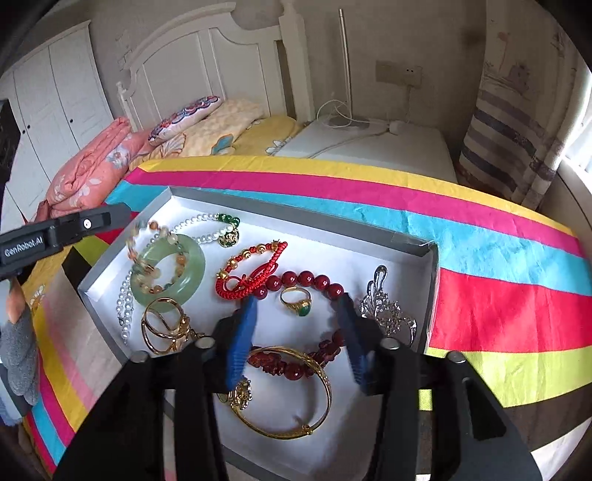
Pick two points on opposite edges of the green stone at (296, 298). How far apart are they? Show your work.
Physical span ≈ 1.9 cm
Opposite edges: (289, 309), (305, 288)
Span in pixels = √((305 - 289)² + (309 - 288)²) = 26 px
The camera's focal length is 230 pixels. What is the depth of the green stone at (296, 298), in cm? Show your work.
Depth = focal length · physical span / span in pixels = 230 · 1.9 / 26 = 16.8 cm
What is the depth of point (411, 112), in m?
0.686
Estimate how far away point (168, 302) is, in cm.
15.0
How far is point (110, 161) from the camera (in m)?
0.746
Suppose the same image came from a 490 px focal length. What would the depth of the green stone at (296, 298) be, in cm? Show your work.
Depth = focal length · physical span / span in pixels = 490 · 1.9 / 26 = 35.8 cm
